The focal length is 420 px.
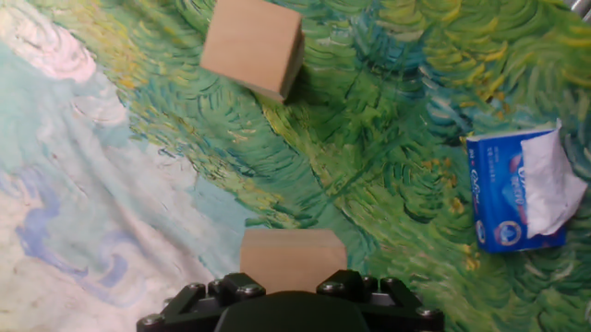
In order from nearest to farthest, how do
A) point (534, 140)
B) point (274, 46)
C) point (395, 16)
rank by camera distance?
point (274, 46)
point (534, 140)
point (395, 16)

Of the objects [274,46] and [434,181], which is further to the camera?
[434,181]

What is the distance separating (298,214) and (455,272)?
22.1cm

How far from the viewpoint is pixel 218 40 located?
0.991 feet

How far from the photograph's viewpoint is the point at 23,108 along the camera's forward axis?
0.539 m

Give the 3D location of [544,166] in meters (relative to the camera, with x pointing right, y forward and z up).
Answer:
(0.289, 0.492, -0.005)

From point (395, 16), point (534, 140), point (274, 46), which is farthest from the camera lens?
point (395, 16)

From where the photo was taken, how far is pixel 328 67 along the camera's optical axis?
0.533 metres

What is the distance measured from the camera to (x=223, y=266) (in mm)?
552

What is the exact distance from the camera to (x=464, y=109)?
53.5 centimetres

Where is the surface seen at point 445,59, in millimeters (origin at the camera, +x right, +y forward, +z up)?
(186, 531, 130)

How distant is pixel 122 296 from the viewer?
0.554m

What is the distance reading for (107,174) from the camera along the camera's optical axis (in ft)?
1.781

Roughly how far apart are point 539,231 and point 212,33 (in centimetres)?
43.0

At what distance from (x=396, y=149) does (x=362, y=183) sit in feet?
0.204

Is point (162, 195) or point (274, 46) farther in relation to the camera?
point (162, 195)

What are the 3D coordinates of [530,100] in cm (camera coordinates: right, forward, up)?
(29.6, 53.4, 7.8)

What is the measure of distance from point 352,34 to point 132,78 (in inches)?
11.25

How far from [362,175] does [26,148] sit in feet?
1.434

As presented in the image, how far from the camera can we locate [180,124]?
53.8 cm

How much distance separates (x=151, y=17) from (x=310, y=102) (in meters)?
0.227

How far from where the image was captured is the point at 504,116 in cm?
53.6
